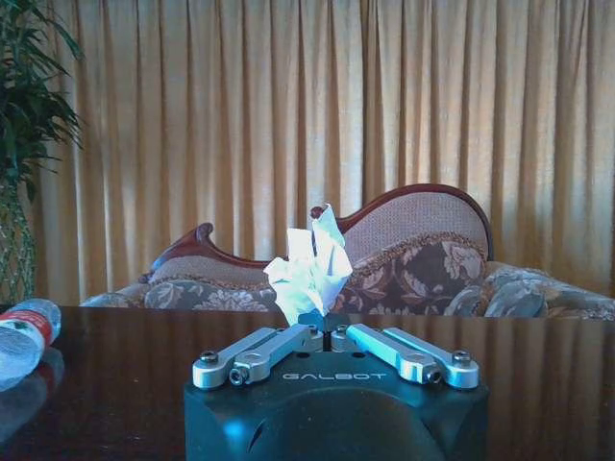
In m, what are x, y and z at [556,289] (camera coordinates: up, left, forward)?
(-0.175, -0.776, 1.146)

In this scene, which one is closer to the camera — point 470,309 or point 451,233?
point 470,309

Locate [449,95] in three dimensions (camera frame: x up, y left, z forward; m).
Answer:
(0.828, -0.876, 2.259)

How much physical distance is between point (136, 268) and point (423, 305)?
1.88 m

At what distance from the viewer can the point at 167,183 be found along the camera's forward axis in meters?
2.42

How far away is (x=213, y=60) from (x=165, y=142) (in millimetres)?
598

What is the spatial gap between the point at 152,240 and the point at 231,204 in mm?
587

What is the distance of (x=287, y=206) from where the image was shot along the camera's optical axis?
2351 millimetres

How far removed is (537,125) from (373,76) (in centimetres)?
102.0

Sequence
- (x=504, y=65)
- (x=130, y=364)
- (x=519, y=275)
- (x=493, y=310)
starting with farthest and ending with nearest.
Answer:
(x=504, y=65) > (x=519, y=275) > (x=493, y=310) > (x=130, y=364)

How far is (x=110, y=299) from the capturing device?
1.51 m

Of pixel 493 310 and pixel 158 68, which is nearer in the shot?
pixel 493 310

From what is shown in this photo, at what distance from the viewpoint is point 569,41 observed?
217.7 cm

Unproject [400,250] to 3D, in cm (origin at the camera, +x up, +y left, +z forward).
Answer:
(-7.1, -39.2, 153.2)

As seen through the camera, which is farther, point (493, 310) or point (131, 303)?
point (131, 303)

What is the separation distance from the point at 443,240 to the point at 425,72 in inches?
49.55

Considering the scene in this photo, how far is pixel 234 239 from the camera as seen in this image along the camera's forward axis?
2.40m

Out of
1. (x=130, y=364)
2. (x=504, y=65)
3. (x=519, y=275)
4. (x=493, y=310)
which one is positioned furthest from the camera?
(x=504, y=65)

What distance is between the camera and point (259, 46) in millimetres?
2298

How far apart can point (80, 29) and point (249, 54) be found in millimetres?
1112

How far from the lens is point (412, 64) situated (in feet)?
7.42

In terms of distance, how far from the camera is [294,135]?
2.31m

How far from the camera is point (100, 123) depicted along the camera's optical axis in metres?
2.42
